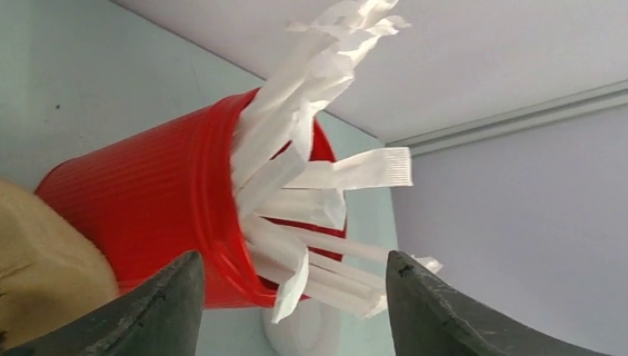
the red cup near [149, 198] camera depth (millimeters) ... 216
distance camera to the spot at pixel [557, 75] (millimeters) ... 621
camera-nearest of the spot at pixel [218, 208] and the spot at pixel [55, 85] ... spot at pixel [218, 208]
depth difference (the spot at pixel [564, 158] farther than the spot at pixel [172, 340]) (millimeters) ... 602
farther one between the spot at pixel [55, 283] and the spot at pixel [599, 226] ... spot at pixel [599, 226]
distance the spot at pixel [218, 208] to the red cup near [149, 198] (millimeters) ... 42
